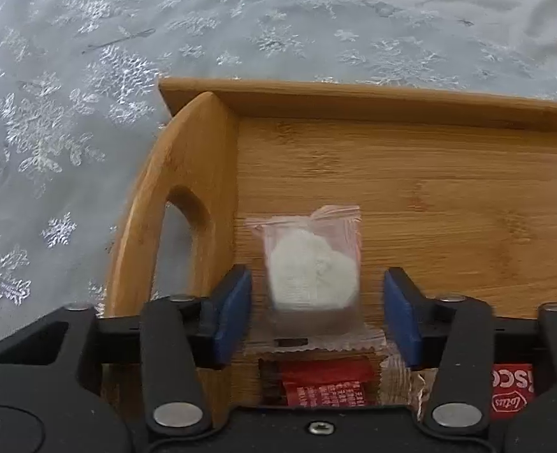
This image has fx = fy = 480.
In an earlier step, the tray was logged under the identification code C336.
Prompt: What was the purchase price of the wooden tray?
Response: The price of the wooden tray cannot be determined from the photo.

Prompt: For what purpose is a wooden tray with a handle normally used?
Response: Carrying and serving food or drinks.

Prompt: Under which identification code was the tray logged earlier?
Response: The tray was logged under the identification code C336.

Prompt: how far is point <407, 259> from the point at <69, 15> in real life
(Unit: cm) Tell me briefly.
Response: Approximately 31.5 cm.

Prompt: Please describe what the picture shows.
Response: A robotic gripper is positioned over a wooden tray holding a clear packet with whitish contents and some red packaging, and the tray rests on a grey cloth with a snowflake pattern.

